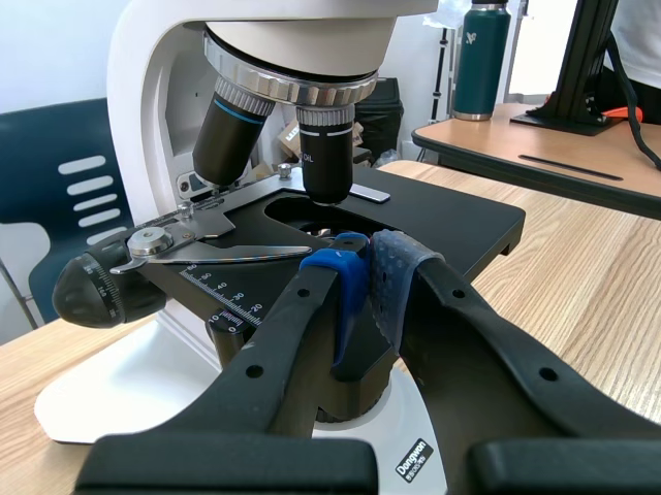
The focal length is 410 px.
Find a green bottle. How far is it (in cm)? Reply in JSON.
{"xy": [480, 46], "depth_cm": 90.0}
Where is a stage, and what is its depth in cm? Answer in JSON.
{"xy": [435, 212], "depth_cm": 19.3}
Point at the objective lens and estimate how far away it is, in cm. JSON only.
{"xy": [327, 156], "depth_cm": 16.1}
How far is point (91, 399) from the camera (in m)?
0.264
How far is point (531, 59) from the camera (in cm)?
293.4
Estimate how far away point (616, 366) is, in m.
0.335
